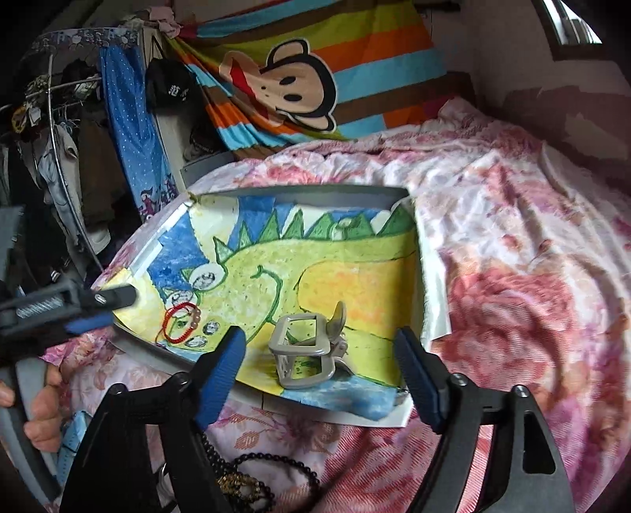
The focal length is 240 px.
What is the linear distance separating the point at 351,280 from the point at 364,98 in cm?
141.8

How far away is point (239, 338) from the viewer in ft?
0.332

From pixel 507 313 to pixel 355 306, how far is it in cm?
13.2

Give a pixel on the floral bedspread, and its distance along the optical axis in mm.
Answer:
[513, 276], 183 mm

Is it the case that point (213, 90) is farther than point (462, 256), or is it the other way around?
point (213, 90)

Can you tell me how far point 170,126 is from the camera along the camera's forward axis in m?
1.065

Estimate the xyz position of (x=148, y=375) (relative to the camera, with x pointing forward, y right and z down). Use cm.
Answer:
(17.7, -16.6, 10.8)

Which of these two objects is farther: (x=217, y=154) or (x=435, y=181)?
(x=217, y=154)

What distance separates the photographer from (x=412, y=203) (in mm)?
244

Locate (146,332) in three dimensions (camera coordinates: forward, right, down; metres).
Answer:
(0.221, -0.197, 0.076)

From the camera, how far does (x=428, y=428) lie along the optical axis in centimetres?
11.5

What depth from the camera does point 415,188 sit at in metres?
0.477

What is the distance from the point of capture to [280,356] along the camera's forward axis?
0.142m

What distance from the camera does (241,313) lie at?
0.739ft

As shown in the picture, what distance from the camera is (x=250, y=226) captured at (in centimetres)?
32.4

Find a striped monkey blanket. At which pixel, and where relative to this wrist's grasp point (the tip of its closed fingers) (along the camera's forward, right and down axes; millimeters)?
(300, 87), offset (1028, -102, -1102)

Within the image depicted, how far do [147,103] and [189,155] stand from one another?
470 millimetres

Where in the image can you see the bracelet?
(180, 324)

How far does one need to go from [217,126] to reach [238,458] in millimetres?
1276

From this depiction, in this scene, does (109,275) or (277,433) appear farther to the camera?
(109,275)
